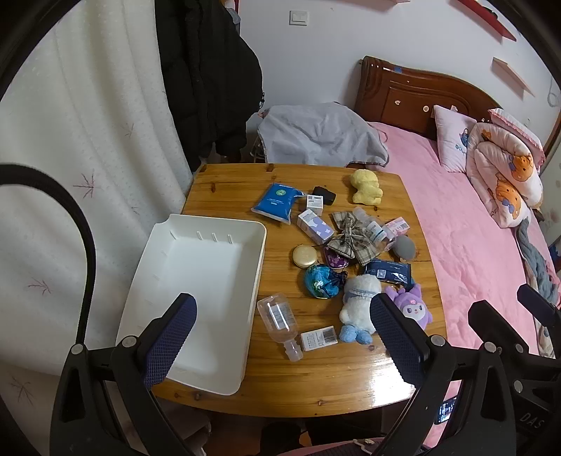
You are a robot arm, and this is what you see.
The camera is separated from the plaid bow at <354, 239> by 46.9 cm.
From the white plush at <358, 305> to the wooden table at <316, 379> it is 16.2 cm.
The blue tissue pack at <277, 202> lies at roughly 51.3 cm from the camera.
